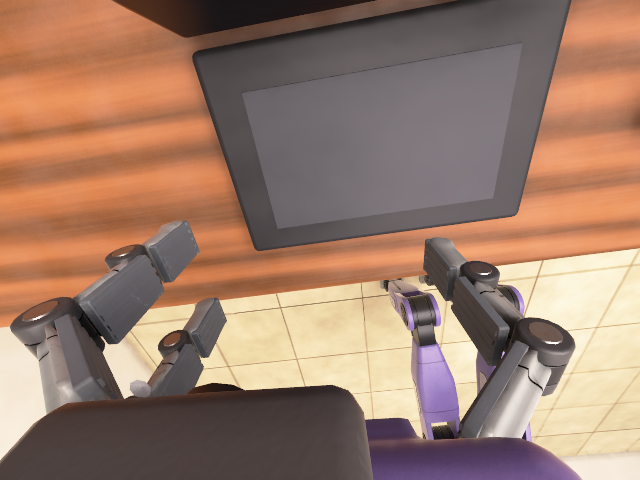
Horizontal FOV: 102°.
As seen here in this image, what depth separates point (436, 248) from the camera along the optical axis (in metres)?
0.134

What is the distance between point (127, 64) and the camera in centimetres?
19.4

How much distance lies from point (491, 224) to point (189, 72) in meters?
0.304

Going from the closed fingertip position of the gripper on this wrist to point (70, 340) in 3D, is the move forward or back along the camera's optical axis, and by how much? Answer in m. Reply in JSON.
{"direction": "back", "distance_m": 0.086}

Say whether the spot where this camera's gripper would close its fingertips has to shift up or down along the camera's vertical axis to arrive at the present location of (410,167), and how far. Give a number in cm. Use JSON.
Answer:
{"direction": "up", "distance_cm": 7.6}

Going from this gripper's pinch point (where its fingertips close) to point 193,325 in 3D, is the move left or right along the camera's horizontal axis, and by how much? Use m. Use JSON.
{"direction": "left", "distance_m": 0.067}

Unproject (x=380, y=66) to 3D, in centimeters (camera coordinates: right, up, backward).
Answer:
(4.3, 12.4, -18.4)

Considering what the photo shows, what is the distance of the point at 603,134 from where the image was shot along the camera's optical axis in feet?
0.727

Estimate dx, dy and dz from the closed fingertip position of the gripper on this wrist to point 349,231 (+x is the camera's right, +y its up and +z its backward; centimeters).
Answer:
(3.2, 2.3, -9.7)

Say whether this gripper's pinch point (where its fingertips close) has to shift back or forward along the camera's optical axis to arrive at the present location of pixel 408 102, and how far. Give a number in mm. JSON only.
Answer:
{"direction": "forward", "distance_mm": 41}

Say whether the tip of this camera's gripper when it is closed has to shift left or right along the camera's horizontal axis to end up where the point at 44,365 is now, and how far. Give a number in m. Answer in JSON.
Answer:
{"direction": "left", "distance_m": 0.069}

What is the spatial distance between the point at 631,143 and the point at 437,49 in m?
0.202

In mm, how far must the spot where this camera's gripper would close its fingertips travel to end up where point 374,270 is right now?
154

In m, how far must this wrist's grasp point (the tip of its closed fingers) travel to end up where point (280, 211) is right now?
0.099

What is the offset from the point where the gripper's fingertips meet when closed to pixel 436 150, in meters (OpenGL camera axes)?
(0.099, 0.088, -0.058)

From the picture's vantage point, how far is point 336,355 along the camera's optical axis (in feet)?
4.980

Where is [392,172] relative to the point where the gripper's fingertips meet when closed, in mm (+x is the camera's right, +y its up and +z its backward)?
(65, 72, -67)

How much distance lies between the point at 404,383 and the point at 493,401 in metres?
1.893

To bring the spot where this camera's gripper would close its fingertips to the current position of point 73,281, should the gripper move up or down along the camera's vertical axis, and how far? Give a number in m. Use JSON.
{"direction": "down", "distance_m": 0.033}

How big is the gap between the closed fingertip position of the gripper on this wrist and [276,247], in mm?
114
